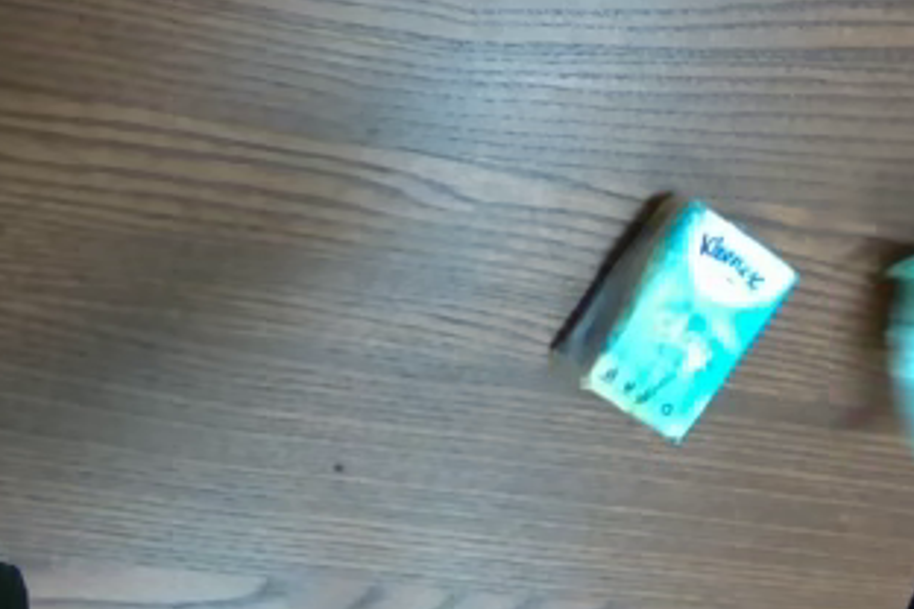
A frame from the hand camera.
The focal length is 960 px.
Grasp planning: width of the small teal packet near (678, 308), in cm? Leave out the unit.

5.4

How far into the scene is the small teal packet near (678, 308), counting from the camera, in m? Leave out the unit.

0.324

